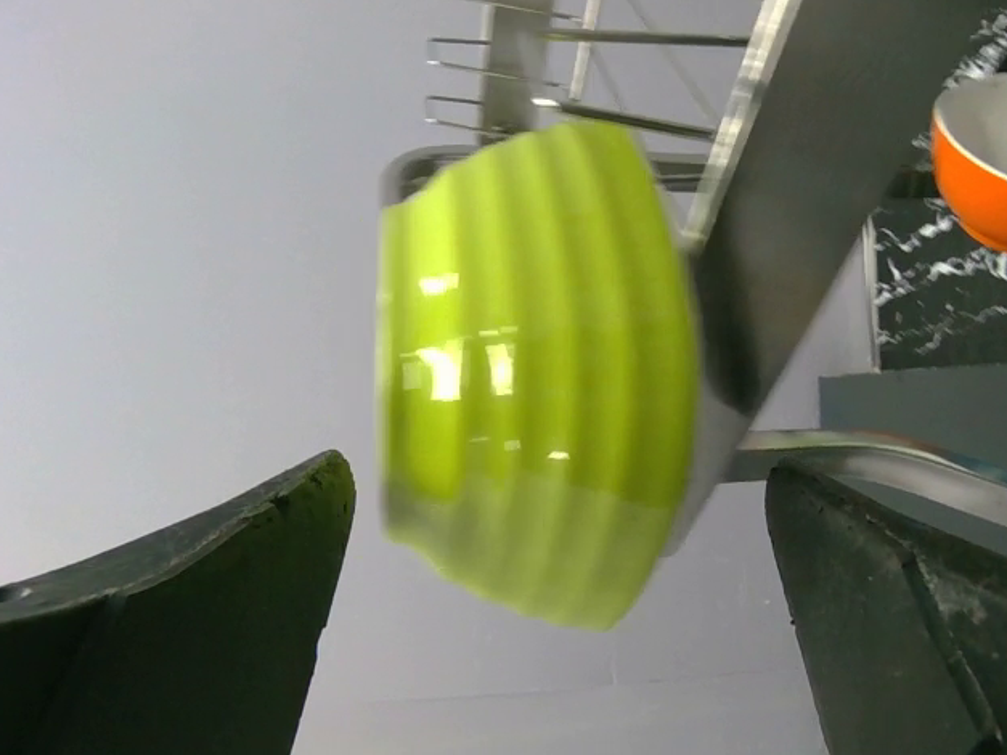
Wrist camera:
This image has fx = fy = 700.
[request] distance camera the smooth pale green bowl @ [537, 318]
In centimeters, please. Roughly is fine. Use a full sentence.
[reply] In camera coordinates, the smooth pale green bowl @ [537, 318] has a depth of 12 cm.
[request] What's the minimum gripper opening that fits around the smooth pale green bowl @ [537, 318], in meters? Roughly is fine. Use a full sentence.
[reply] The physical width of the smooth pale green bowl @ [537, 318] comes out to 0.06 m.
